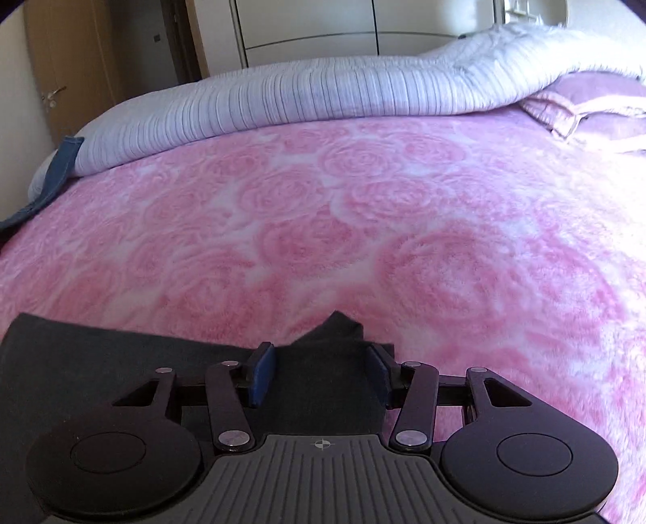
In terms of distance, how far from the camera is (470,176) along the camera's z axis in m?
0.324

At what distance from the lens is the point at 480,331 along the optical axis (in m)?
0.176

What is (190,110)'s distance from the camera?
509 mm

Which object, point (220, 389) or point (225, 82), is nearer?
point (220, 389)

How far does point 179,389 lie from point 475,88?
1.941 ft

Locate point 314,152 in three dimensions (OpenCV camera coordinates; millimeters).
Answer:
(-17, -183, 415)

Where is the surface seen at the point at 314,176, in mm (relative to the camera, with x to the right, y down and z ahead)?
(-14, -126, 363)

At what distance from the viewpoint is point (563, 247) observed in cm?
21.7

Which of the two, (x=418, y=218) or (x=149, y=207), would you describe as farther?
(x=149, y=207)

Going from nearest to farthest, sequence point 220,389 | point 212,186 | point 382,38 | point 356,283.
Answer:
1. point 220,389
2. point 356,283
3. point 212,186
4. point 382,38

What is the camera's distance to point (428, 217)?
0.276m

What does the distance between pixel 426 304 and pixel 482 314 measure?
0.133ft

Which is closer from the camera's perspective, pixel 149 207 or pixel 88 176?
pixel 149 207

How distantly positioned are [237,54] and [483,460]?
181.6 cm

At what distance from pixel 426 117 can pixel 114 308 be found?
1.759 ft

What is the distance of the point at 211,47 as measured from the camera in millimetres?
1210

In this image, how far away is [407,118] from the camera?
45.9 cm

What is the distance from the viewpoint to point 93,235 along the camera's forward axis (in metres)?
0.357

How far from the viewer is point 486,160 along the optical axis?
0.345 meters

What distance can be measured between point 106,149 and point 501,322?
86.2 cm

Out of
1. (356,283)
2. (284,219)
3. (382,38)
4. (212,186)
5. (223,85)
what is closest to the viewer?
(356,283)

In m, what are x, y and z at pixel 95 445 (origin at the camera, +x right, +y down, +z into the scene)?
(-0.050, 0.036, 0.043)

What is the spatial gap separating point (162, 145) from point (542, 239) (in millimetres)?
693
